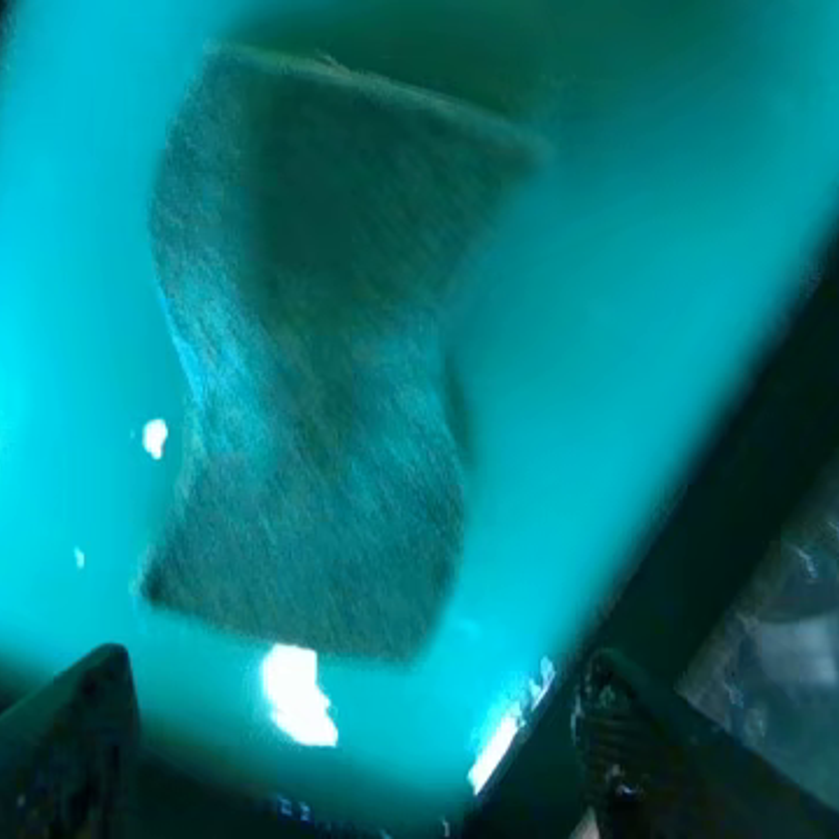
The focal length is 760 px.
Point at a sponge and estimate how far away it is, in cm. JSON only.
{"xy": [339, 175], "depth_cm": 13.4}
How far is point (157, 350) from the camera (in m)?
0.168
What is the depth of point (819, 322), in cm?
16.3
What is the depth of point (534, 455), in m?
0.177
